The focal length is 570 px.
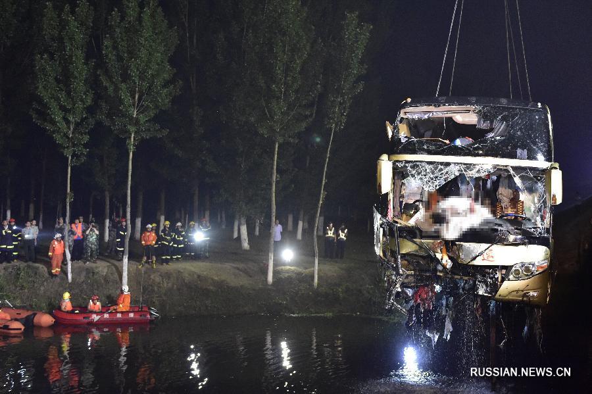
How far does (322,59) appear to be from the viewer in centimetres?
2567

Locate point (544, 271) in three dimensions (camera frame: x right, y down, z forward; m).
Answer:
(4.68, 1.41, 10.79)

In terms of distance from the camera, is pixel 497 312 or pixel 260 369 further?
pixel 260 369

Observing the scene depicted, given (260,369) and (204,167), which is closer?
(260,369)

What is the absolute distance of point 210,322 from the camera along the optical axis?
21.2 m

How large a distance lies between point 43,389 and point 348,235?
32998 millimetres

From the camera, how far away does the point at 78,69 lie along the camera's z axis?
2191 centimetres

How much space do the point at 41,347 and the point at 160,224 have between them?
74.6 ft

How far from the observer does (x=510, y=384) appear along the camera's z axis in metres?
13.0

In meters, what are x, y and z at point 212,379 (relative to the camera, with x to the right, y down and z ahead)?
(-2.06, 4.47, 14.09)

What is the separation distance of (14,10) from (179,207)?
31945 mm

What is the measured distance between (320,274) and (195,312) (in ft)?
19.8

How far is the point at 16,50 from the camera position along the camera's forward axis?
3005 centimetres

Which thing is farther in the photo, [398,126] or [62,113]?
[62,113]

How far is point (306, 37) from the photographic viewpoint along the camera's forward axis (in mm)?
23812

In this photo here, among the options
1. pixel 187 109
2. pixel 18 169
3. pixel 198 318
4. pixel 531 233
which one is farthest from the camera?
pixel 18 169

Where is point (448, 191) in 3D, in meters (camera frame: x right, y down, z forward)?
(3.06, -0.11, 11.53)

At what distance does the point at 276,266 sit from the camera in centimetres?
2678

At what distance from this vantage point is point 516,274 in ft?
35.4

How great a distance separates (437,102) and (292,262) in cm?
1652

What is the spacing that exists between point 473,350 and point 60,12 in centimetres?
2321

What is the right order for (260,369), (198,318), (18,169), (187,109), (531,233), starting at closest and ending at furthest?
(531,233) → (260,369) → (198,318) → (187,109) → (18,169)

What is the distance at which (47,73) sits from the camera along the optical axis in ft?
71.5
